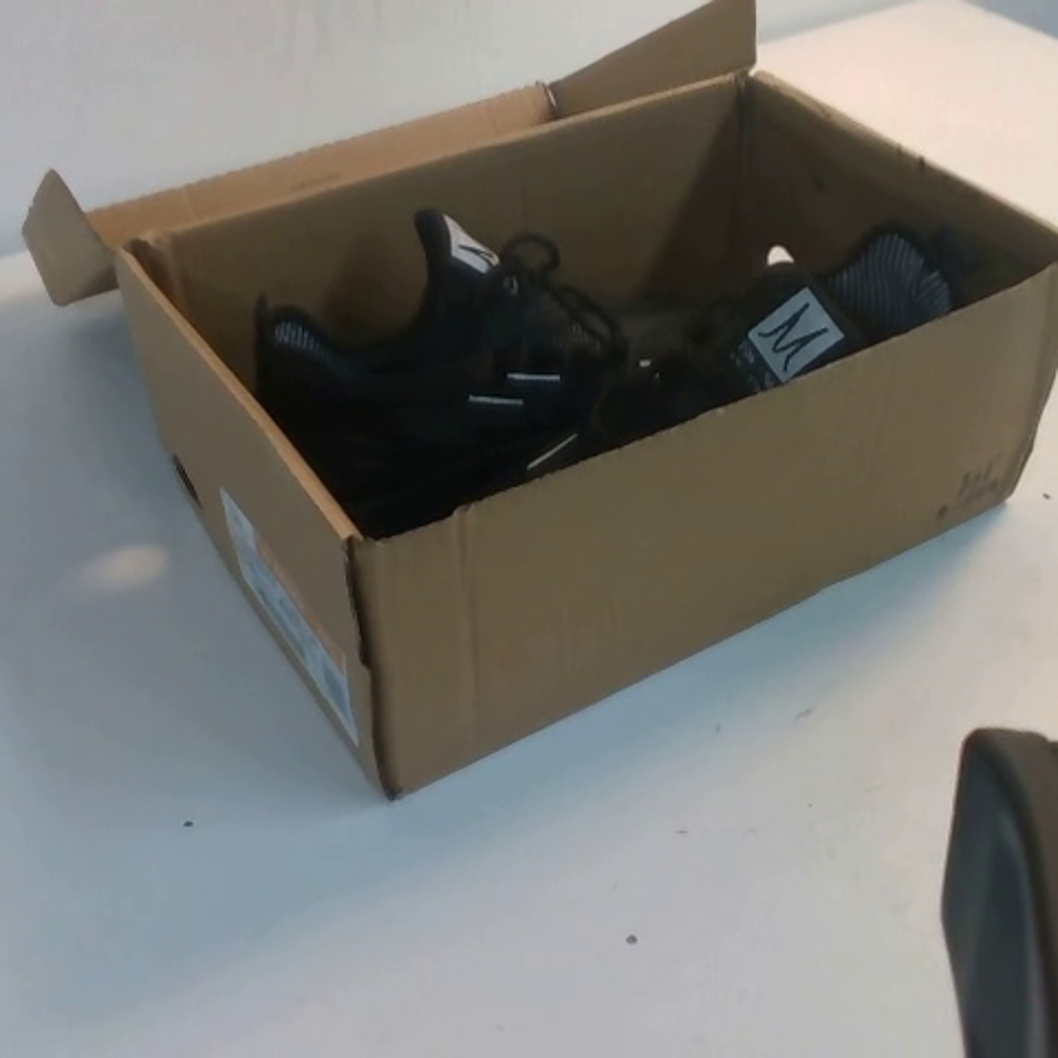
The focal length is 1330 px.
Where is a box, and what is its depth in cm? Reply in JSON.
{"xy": [693, 532], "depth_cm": 47.7}
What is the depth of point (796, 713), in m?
0.508
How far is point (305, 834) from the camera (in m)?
0.470
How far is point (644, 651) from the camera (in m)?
0.508
